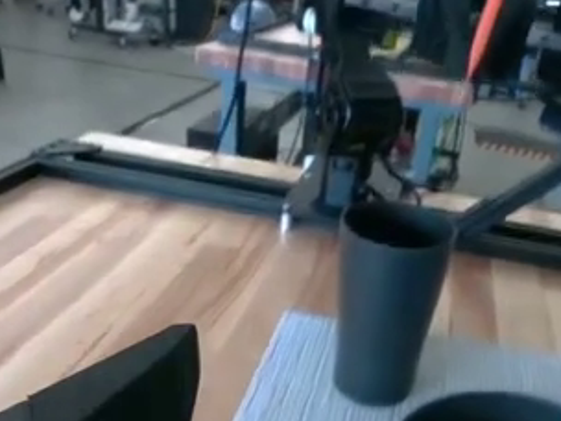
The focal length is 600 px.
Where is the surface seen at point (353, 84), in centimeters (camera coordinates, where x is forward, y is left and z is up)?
(62.4, -7.7, 12.9)

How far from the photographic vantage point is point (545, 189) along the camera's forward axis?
0.61m

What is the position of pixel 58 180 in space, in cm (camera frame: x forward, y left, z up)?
(76.0, 26.1, 3.4)

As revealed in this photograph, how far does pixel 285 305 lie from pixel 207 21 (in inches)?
201.41

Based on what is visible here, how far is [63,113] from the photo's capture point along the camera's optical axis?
390.1cm

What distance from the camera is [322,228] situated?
0.69 meters

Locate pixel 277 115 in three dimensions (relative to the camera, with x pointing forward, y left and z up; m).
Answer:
(2.327, 0.001, 0.356)

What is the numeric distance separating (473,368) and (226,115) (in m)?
1.42

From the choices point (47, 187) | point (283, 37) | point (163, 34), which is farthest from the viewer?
point (163, 34)

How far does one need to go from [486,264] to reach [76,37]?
5675mm

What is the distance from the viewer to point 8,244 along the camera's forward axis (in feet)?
1.99

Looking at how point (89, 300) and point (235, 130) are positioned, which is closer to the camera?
point (89, 300)

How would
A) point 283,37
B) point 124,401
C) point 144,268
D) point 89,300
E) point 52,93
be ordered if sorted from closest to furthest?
point 124,401, point 89,300, point 144,268, point 283,37, point 52,93

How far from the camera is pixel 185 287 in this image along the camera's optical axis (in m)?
0.55

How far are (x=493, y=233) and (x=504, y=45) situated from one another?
34.5cm

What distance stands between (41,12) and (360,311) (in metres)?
6.20

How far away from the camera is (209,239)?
648mm

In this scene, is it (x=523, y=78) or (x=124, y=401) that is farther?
(x=523, y=78)

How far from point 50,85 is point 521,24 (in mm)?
4467

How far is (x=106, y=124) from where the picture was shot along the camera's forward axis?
3757mm

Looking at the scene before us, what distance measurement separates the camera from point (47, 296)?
528 millimetres

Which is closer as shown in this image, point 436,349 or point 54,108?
point 436,349

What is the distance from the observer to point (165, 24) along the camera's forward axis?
5.35 metres
